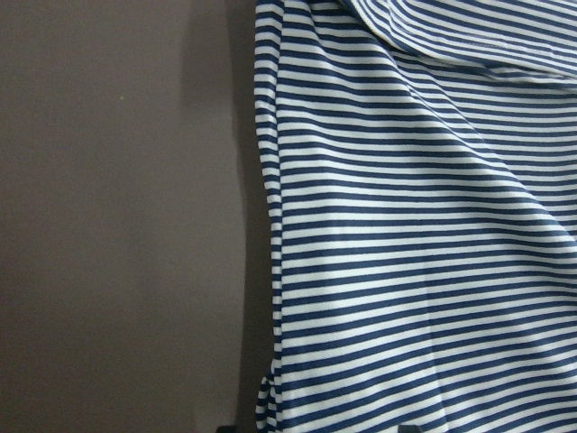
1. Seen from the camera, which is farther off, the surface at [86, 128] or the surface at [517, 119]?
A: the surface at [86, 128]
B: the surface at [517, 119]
B
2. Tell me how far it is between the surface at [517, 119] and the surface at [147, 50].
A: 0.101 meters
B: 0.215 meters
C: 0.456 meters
B
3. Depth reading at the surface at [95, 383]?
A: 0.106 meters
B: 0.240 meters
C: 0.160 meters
C
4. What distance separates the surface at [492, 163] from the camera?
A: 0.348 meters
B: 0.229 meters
B
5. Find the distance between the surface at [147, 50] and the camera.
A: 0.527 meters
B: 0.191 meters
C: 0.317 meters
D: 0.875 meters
B
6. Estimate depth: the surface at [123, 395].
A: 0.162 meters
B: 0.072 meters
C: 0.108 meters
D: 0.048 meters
A
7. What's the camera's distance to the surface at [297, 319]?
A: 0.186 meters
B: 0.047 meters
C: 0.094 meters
A
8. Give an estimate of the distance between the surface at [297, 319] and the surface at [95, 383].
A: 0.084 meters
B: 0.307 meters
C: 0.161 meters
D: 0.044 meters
A
